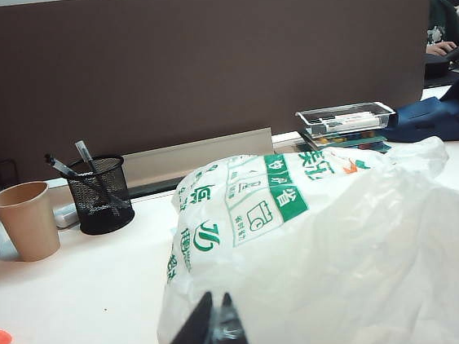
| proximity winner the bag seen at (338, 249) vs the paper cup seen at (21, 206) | bag |
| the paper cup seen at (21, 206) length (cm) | 10.9 |
